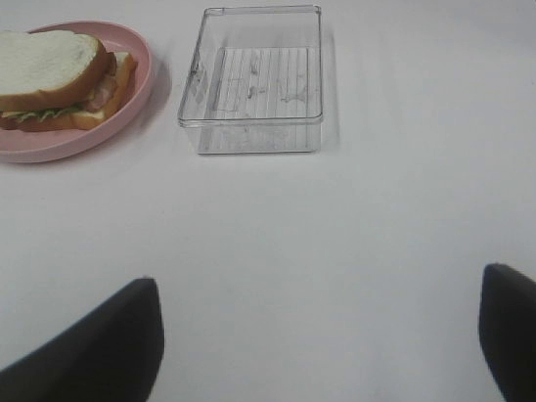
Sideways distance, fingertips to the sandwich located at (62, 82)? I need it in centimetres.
22.9 cm to the left
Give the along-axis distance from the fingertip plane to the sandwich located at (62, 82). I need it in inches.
approx. 14.6 in
